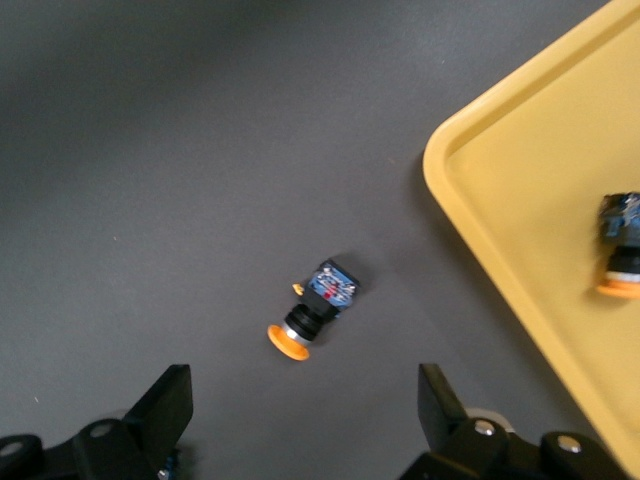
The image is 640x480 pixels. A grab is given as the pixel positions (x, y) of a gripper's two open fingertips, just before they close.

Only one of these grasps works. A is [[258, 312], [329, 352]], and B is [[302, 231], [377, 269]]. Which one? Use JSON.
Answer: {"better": "A", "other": "slips"}

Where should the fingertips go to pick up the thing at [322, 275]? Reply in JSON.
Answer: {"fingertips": [[288, 286], [341, 325]]}

